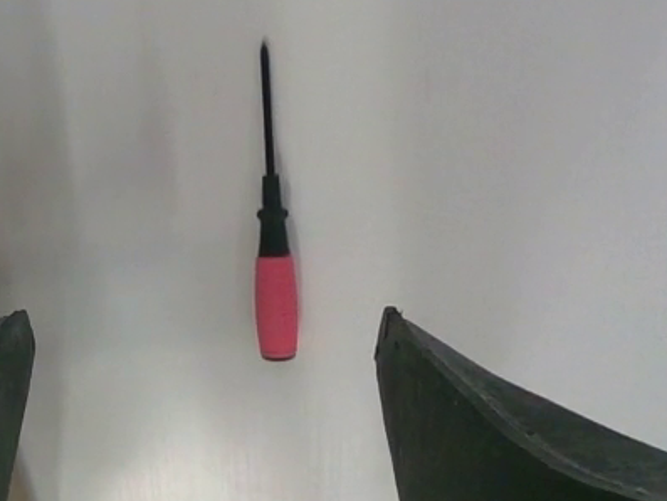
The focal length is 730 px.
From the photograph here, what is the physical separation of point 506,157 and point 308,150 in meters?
0.098

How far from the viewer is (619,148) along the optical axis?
381 millimetres

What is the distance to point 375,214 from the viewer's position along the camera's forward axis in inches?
15.08

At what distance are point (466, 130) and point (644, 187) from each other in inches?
3.60

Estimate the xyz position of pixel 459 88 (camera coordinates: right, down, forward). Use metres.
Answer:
(0.060, -0.080, 0.371)

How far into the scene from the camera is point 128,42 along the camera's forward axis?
360 millimetres

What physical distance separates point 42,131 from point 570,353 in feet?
0.990

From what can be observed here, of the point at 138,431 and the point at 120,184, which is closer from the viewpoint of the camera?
the point at 120,184

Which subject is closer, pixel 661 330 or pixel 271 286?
pixel 271 286

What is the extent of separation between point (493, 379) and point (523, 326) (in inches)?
11.70

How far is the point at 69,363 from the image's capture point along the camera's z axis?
397 mm

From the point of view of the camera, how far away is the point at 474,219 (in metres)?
0.386

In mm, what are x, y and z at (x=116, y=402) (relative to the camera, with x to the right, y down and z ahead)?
(-125, 87, 403)

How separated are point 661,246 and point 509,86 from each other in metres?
0.111

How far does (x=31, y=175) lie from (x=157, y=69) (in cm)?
9.0

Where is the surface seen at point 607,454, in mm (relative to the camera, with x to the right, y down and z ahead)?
(29, 22, 85)

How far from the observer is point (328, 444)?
0.411 m

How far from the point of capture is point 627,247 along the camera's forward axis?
392mm

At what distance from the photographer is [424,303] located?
39.4cm

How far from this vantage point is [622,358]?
15.92 inches

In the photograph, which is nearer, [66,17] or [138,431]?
[66,17]
